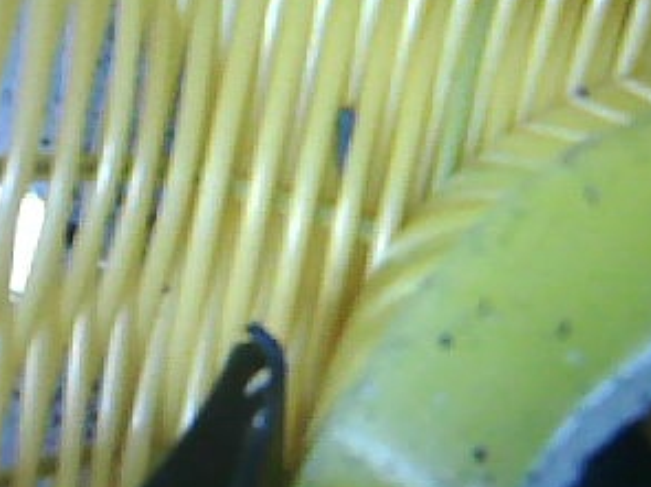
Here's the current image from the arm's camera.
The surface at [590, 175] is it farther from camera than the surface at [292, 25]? nope
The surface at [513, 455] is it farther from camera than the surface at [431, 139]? nope
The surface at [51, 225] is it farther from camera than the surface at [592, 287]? yep
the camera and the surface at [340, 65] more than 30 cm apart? nope
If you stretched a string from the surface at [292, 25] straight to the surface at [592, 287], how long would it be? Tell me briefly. The straight-line distance between the surface at [292, 25] and the surface at [592, 287] is 6 cm.
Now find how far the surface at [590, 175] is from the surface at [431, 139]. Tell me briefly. Between the surface at [431, 139] and the surface at [590, 175], the distance is 5 cm.
